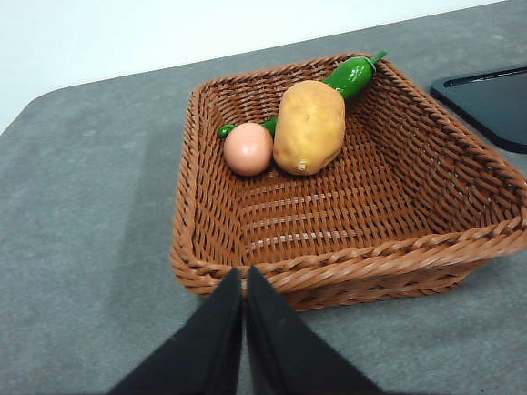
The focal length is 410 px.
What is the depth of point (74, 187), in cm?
41.5
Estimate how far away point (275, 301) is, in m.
0.098
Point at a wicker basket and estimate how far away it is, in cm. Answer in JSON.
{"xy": [416, 202], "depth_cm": 29.8}
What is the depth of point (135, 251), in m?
0.319
